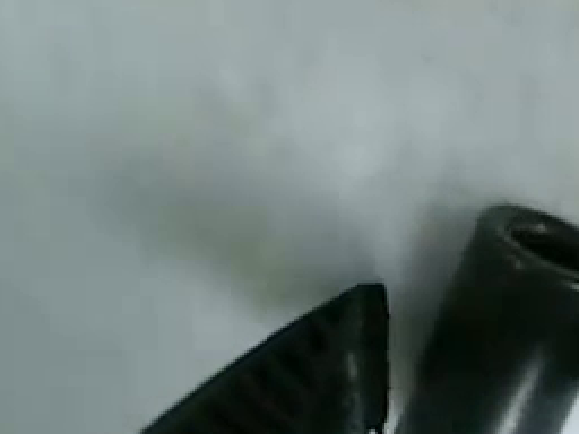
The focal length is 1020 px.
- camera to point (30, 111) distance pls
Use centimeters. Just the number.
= 12.5
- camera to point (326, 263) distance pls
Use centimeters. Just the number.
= 12.6
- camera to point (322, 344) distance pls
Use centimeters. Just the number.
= 11.5
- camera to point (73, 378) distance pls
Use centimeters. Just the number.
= 13.8
